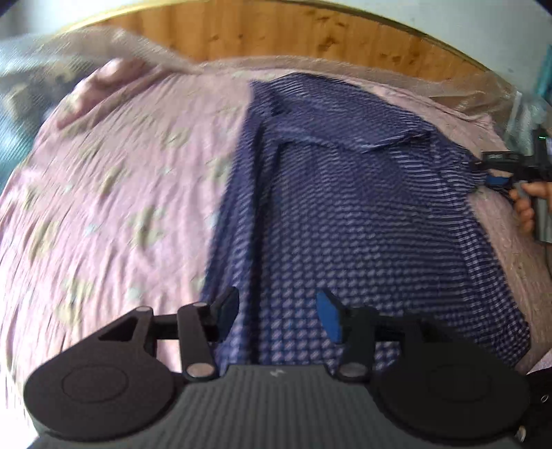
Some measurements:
If you measured straight from the point at x=77, y=285 to the pink quilt seen at x=113, y=193 with a ruler, what would you get in centimetres?
14.3 centimetres
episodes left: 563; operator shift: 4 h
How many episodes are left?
563 episodes
Need the camera-distance difference: the point at x=458, y=103 minus the point at x=202, y=352. [centimetres]
53.4 centimetres
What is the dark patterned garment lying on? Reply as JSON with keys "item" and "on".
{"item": "dark patterned garment", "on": "pink floral bedding"}
Out of the pink quilt seen at x=113, y=193 and the point at x=431, y=309, which one is the farther away?
The pink quilt seen at x=113, y=193
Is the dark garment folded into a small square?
No
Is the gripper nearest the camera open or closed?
Open
